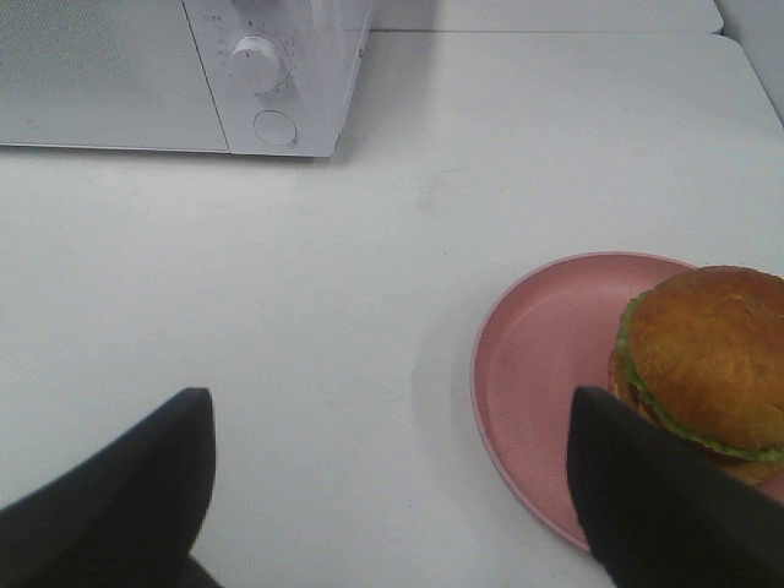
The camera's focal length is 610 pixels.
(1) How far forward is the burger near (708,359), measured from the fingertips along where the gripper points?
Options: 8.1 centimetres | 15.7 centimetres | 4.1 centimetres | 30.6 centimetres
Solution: 15.7 centimetres
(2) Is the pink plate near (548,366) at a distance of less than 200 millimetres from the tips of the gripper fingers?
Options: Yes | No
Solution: No
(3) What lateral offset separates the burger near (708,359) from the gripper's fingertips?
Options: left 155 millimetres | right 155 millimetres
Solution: right 155 millimetres
